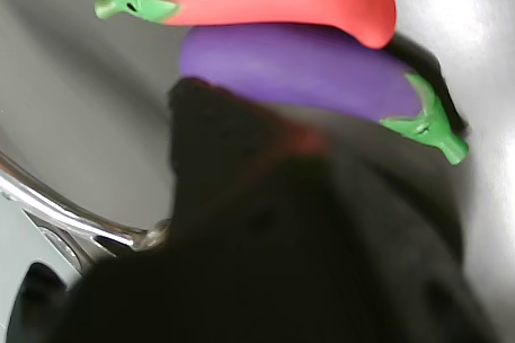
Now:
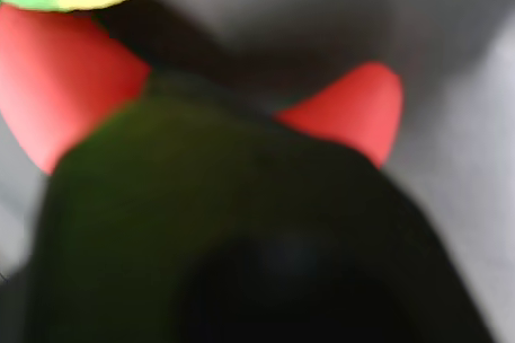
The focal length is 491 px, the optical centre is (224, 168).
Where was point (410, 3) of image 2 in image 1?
out of view
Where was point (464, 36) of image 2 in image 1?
out of view
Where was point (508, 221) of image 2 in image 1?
out of view
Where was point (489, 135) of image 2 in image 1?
out of view
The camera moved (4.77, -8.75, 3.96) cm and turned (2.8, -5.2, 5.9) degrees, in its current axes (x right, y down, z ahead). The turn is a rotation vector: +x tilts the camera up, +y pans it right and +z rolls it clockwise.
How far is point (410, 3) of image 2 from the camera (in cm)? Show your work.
Same point in image 1: out of view, so can't triangulate
Depth ~ 8.8 cm
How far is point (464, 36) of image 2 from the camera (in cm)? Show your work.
Same point in image 1: out of view, so can't triangulate
Depth ~ 8.6 cm
